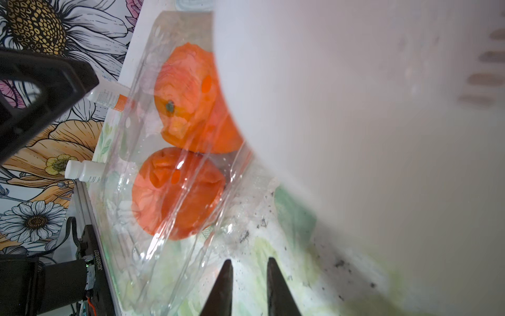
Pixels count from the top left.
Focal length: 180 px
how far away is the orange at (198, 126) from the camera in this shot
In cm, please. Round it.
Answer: 13 centimeters
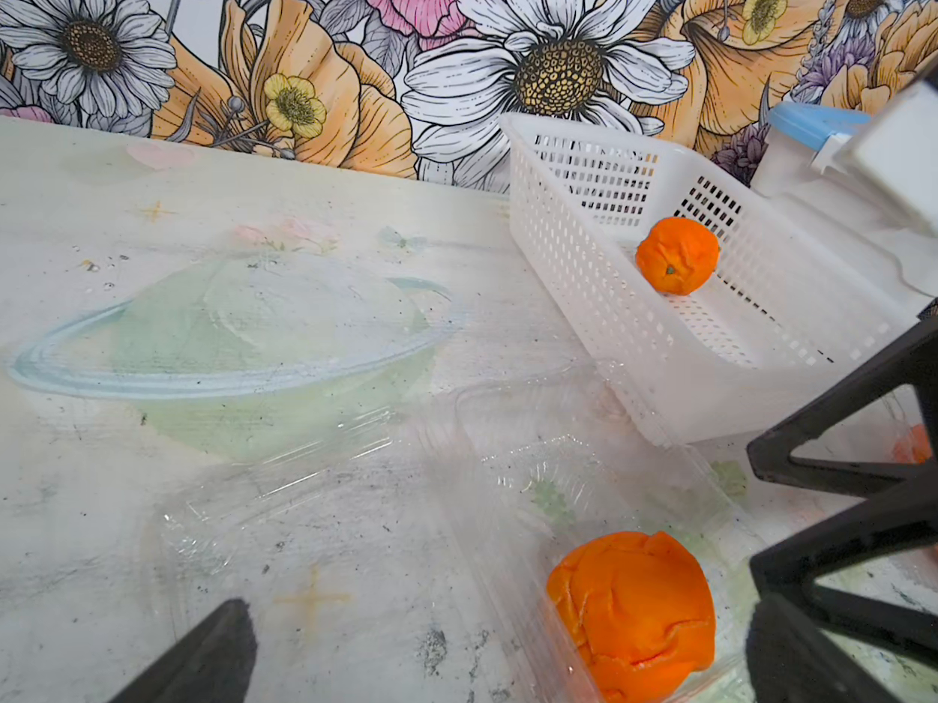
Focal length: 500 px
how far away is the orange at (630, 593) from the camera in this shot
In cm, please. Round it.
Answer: 21 centimeters
